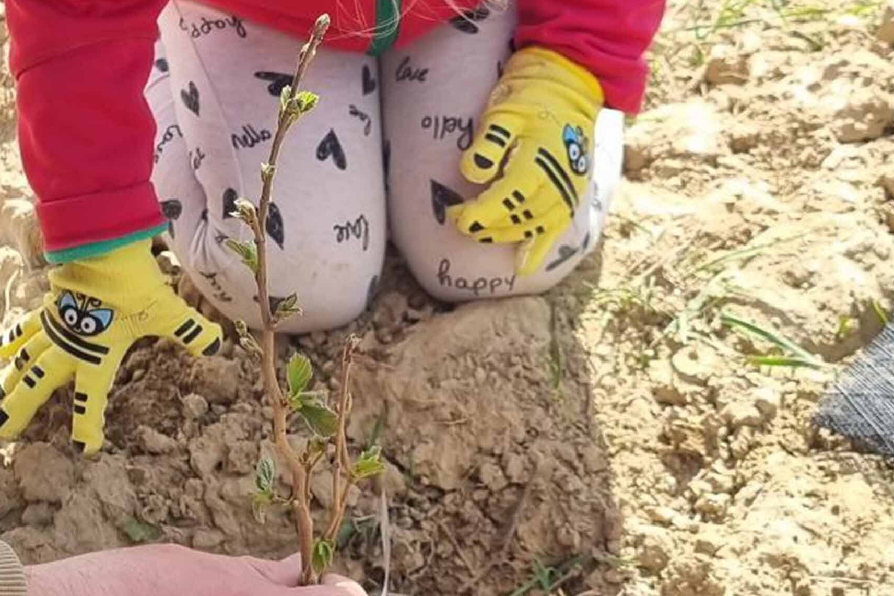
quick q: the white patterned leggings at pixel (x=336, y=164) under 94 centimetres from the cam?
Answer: Nope.
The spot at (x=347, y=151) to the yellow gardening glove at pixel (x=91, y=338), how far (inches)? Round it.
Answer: 8 inches.
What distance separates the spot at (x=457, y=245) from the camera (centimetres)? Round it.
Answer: 115 centimetres.
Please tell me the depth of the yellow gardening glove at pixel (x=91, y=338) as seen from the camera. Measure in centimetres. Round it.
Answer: 107 centimetres.
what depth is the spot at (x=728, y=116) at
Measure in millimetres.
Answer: 1234 millimetres.
